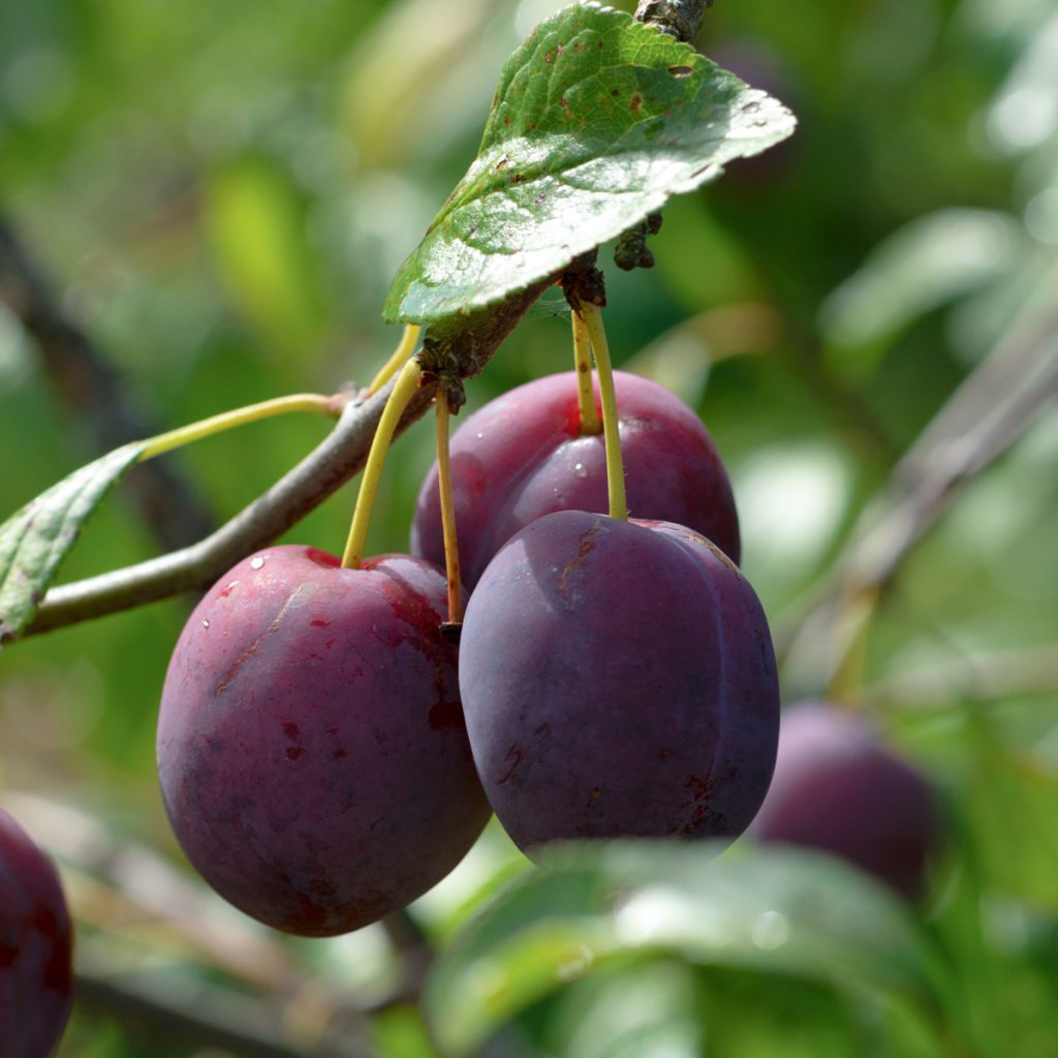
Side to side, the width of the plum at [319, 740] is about 35 millimeters.
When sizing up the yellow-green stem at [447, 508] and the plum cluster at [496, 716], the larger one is the plum cluster.
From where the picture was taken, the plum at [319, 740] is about 261 millimeters away.
